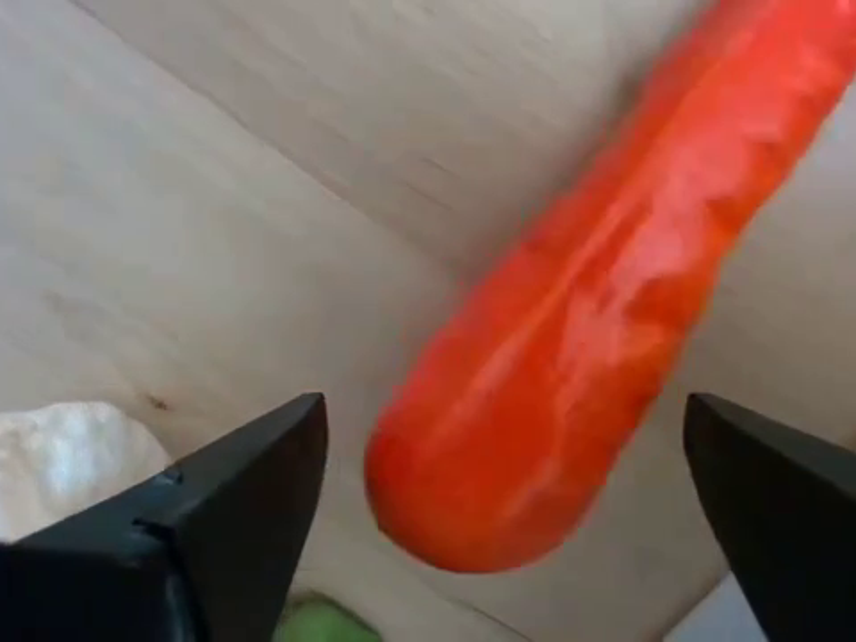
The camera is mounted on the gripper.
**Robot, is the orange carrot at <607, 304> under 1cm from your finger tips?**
no

